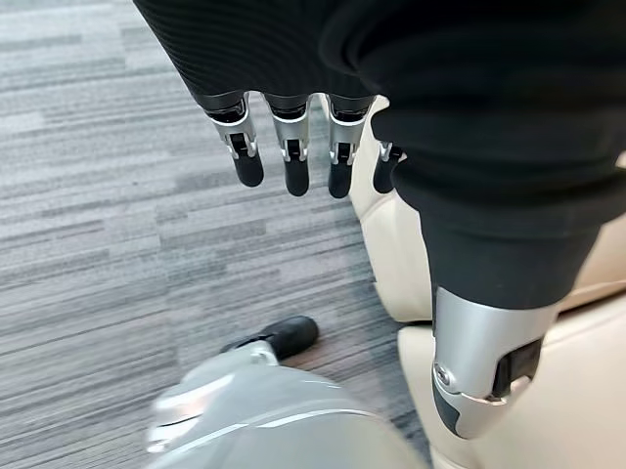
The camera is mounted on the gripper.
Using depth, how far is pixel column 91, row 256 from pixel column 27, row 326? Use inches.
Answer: 5.8in.
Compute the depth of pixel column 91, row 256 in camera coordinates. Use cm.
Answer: 55.7cm.
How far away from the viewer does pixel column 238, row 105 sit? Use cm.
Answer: 12.8cm.
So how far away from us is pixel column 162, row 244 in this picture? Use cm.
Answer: 58.5cm.
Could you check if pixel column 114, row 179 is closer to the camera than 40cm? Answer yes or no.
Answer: No.
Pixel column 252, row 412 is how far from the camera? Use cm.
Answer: 18.9cm.
